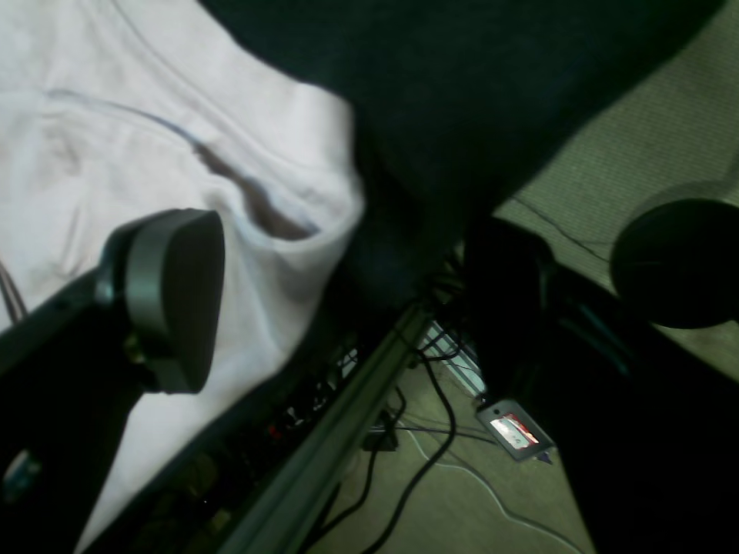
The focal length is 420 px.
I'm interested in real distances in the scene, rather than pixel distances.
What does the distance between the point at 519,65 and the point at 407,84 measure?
2.5 cm

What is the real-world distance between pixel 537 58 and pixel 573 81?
1.1cm

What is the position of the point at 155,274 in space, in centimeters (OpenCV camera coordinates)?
(-3.5, 0.0, 6.6)

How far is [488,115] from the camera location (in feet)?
0.338

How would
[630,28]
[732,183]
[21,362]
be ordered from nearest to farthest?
1. [21,362]
2. [630,28]
3. [732,183]

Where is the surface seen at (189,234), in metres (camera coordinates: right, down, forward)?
(-0.034, -0.008, 0.077)

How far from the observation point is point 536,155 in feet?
0.368

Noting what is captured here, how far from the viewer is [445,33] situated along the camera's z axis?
9.6 cm

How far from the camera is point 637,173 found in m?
0.701

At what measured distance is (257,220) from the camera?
0.108 metres

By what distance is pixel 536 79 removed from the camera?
98 millimetres

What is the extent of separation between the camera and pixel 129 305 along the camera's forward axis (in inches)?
2.59

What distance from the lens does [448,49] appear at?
0.097 m

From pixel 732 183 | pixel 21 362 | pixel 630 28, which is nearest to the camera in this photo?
pixel 21 362

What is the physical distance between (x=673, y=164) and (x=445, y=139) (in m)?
0.742

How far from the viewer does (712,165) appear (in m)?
0.667

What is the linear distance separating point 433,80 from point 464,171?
0.024 metres

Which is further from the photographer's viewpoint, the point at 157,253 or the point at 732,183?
the point at 732,183

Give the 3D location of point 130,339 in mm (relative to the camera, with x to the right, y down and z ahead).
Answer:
(-41, 11, 69)

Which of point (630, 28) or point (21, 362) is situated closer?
point (21, 362)
